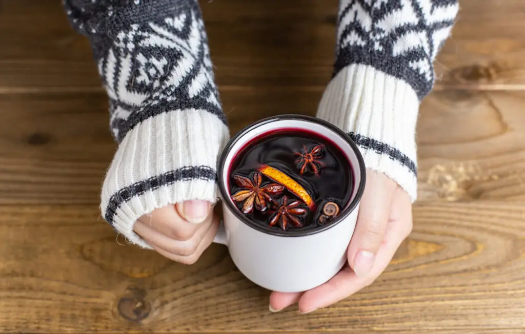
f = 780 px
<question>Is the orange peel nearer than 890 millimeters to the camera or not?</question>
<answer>yes</answer>
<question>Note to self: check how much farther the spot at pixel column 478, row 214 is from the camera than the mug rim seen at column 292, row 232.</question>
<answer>Relative to the camera, the spot at pixel column 478, row 214 is deeper than the mug rim seen at column 292, row 232 by 135 millimeters.</answer>
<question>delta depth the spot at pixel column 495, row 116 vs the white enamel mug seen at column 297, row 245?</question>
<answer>Behind the white enamel mug seen at column 297, row 245, at a greater camera distance, sits the spot at pixel column 495, row 116, by 179 millimeters.</answer>
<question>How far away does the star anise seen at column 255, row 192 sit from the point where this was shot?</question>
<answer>The star anise seen at column 255, row 192 has a depth from the camera of 450 millimeters.</answer>
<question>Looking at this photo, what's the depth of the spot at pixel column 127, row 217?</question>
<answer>From the lens, the spot at pixel column 127, row 217 is about 483 millimeters away.</answer>
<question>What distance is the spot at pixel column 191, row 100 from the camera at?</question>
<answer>In camera coordinates, the spot at pixel column 191, row 100 has a depth of 511 millimeters.</answer>
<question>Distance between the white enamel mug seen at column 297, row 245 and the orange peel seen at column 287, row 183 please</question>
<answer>The distance of the white enamel mug seen at column 297, row 245 from the orange peel seen at column 287, row 183 is about 40 millimeters.</answer>
